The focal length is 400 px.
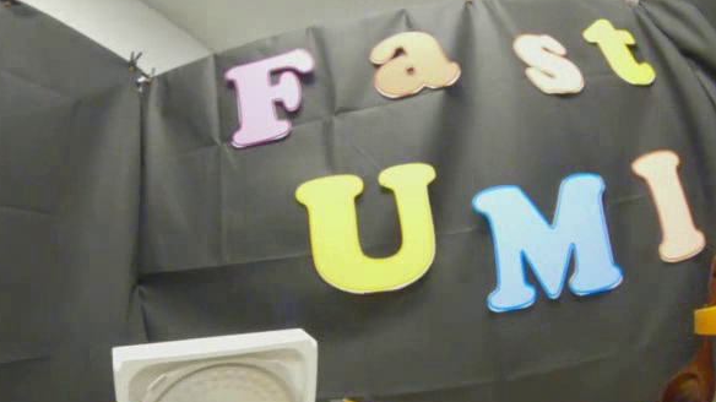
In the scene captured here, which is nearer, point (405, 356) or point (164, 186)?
point (405, 356)

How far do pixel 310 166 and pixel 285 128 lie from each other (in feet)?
0.543

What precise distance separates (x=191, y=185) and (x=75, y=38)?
2.379 feet

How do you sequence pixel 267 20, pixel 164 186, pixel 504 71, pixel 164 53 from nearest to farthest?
pixel 504 71 → pixel 164 186 → pixel 164 53 → pixel 267 20

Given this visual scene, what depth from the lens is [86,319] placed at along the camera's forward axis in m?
0.789

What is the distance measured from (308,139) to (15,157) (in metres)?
0.778

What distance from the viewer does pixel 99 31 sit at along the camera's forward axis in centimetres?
175.3

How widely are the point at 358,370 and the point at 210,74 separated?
115.9 centimetres

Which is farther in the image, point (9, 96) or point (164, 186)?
point (164, 186)

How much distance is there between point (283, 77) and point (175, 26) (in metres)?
2.177

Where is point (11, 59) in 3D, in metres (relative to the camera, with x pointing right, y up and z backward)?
(-0.859, 0.480, -0.674)

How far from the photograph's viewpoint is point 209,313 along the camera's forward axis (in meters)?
0.948

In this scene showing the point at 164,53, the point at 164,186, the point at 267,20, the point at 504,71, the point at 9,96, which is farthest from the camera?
the point at 267,20

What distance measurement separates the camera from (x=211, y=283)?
38.39 inches

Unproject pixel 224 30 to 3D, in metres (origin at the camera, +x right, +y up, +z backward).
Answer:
(-0.937, 1.580, -2.735)

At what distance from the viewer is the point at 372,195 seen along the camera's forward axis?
38.39 inches

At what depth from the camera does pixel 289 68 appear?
1162mm

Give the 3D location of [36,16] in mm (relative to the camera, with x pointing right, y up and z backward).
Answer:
(-891, 699, -768)

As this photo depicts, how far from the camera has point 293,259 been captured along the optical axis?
3.143 ft

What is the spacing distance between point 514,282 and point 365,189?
443 millimetres

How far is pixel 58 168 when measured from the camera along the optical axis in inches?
31.95

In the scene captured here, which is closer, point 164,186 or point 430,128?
point 430,128

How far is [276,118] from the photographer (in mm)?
1114
